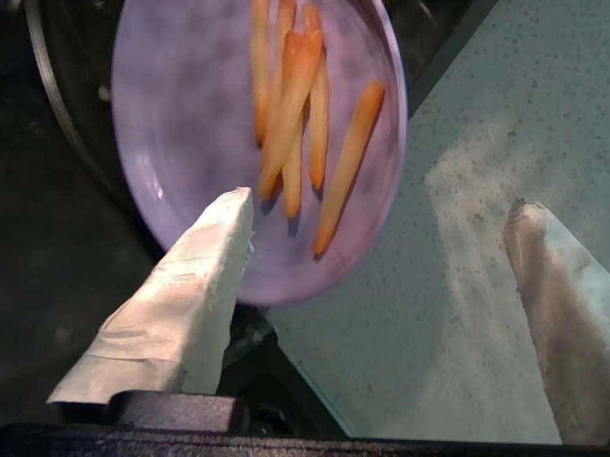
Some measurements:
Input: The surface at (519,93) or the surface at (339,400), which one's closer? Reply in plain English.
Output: Of the surface at (339,400) and the surface at (519,93), the lower depth value goes to the surface at (519,93).
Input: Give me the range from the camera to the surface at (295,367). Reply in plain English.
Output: As far as I can tell, the surface at (295,367) is 35.2 centimeters from the camera.
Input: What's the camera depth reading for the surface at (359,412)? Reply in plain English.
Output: The surface at (359,412) appears at a camera distance of 32.7 centimeters.
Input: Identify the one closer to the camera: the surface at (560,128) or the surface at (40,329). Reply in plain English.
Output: Between the surface at (560,128) and the surface at (40,329), the one that comes first in depth is the surface at (560,128).
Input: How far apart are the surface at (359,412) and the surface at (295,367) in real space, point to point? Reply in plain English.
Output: The surface at (359,412) and the surface at (295,367) sit about 6.5 centimeters from each other.
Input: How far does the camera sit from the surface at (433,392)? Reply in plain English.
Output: Seen from the camera, the surface at (433,392) lies at a depth of 28.8 centimeters.
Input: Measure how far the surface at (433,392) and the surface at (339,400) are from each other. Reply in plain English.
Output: A string stretched from the surface at (433,392) to the surface at (339,400) would measure 8.3 centimeters.
